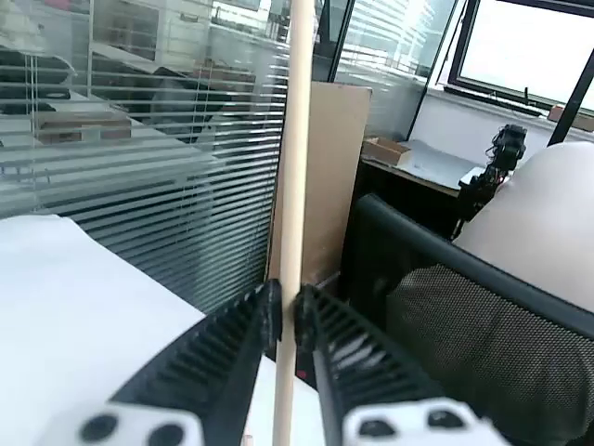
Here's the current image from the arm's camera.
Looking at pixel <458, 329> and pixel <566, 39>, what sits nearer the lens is pixel <458, 329>.
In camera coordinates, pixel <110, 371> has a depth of 1.4 feet.
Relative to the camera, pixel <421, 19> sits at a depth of 5.5 feet.
